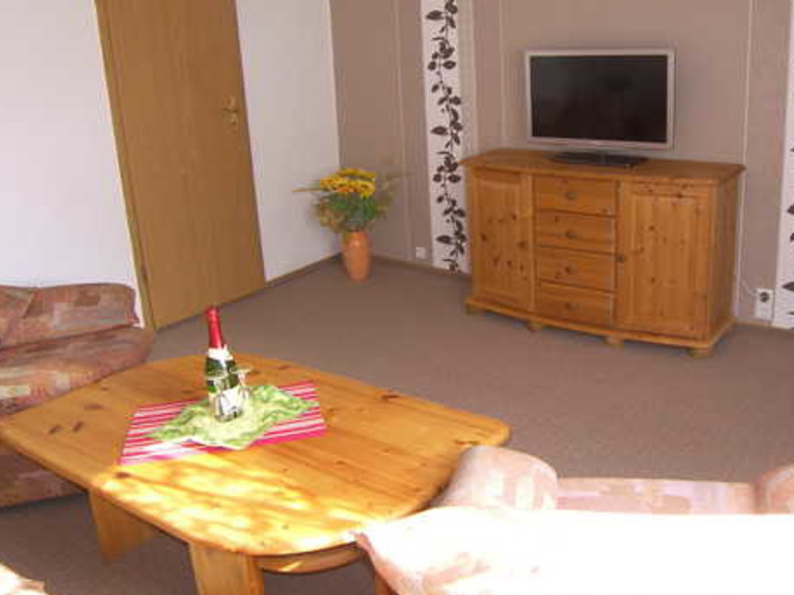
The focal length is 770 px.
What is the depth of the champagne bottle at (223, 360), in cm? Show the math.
Opposite edges: (210, 307), (232, 419)
Physical size ≈ 29.8 cm
Apparent size = √((232 - 210)² + (419 - 307)²) = 114 px
Depth = focal length · physical size / apparent size = 770 · 29.8 / 114 = 201.3 cm
